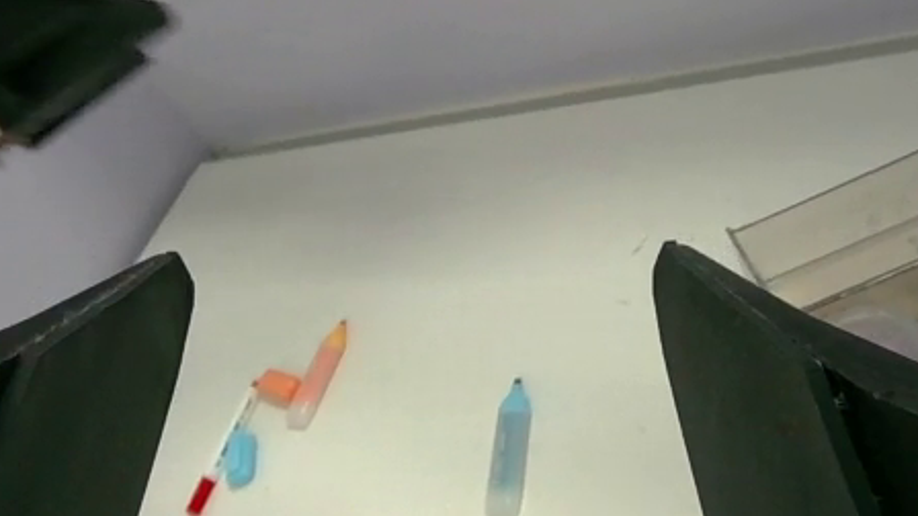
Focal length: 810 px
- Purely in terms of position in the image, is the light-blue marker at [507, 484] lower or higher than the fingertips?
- Lower.
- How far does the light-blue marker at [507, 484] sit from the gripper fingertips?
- About 0.444 m.
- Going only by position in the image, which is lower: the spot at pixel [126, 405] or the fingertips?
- The spot at pixel [126, 405].
